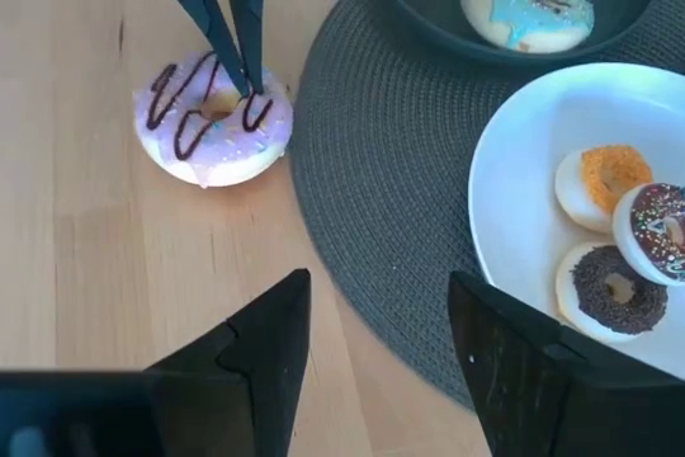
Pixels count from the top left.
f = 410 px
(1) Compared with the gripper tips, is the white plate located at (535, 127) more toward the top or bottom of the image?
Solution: The white plate located at (535, 127) is nearer the top of the image than the gripper tips.
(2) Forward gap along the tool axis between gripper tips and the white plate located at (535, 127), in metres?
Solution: 0.156 m or so.
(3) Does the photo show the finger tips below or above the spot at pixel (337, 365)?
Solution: In the photo, the finger tips are above the spot at pixel (337, 365).
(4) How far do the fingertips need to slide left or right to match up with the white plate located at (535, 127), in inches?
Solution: 4.1 in to the right or so.
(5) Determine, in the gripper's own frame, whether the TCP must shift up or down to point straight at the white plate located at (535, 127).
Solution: It's up in the gripper's frame.
